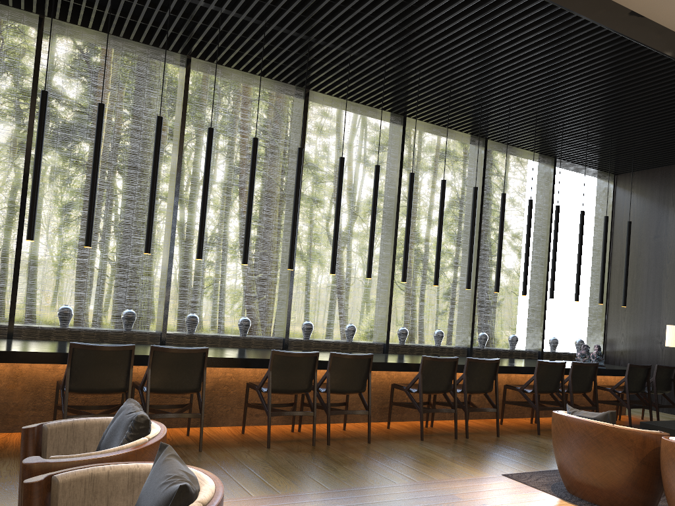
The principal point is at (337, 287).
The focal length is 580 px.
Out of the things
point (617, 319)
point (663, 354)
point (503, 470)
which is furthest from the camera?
point (617, 319)

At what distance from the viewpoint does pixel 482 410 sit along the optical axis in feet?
20.3

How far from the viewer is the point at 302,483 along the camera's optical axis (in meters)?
4.02

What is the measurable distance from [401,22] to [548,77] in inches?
80.3

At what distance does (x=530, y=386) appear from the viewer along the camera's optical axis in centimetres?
705

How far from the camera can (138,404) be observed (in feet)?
9.42

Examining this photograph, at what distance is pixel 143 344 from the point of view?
5872 mm

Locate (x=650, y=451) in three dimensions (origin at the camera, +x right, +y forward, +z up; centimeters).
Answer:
(207, 386, -109)

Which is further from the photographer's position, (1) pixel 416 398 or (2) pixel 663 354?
(2) pixel 663 354

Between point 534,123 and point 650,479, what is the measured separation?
17.8ft

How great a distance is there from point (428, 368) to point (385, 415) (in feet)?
3.23

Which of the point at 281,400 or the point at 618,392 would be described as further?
the point at 618,392

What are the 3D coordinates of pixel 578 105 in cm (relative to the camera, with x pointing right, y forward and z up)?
(299, 723, 225)

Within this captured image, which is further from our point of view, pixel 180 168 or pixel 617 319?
pixel 617 319

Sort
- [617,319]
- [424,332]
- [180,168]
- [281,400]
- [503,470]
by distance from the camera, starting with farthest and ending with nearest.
[617,319] > [424,332] > [180,168] > [281,400] > [503,470]

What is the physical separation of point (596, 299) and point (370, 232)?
18.9ft

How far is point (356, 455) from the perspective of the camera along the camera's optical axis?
16.1ft

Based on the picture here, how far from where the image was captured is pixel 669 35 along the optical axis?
5660mm

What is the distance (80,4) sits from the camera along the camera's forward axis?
5737 mm

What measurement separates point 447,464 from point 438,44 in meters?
4.07

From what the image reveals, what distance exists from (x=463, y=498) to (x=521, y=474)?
957mm

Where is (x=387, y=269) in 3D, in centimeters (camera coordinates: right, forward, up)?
(69, 802, 25)

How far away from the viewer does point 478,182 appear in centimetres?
880
